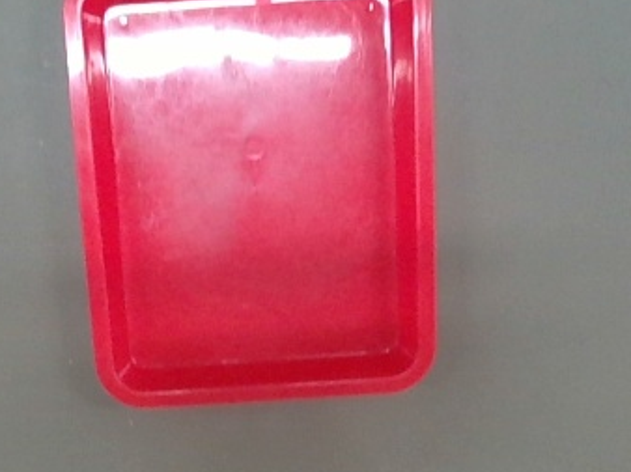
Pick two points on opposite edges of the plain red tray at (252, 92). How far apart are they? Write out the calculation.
Physical size ~ 26.0 cm
Edges: (81, 186), (432, 168)
Size in the image = sqrt((432 - 81)**2 + (186 - 168)**2) = 351 px
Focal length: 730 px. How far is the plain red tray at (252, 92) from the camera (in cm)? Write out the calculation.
Depth = focal length * physical size / size in the image = 730 * 26.0 / 351 = 54.1 cm
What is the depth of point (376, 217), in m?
0.572
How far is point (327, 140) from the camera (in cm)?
56.2
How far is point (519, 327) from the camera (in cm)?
59.0
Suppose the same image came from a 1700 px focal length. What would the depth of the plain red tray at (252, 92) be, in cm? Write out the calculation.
Depth = focal length * physical size / size in the image = 1700 * 26.0 / 351 = 125.9 cm
